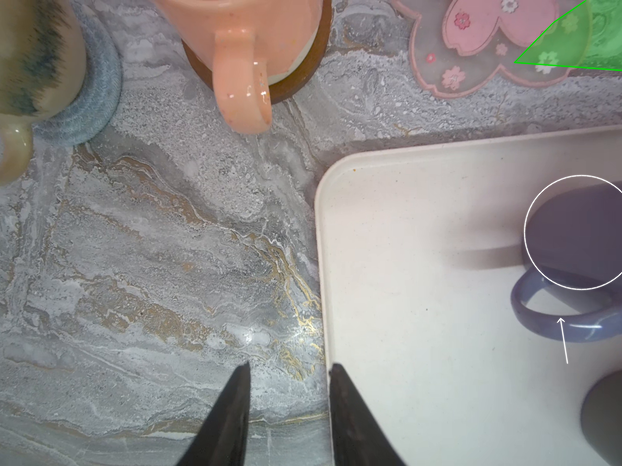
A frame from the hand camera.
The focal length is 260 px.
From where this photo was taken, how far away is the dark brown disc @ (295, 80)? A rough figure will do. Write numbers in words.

Nineteen centimetres

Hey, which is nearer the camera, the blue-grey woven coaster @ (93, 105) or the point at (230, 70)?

The point at (230, 70)

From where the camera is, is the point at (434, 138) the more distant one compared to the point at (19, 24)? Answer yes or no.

Yes

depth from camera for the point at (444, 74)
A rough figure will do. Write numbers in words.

Twenty centimetres

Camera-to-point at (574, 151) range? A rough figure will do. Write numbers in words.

Twenty centimetres

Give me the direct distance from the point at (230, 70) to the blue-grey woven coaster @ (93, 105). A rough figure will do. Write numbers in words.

Sixteen centimetres

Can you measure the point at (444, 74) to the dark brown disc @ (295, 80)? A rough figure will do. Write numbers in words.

Eleven centimetres

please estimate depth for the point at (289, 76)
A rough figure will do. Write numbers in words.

Eighteen centimetres

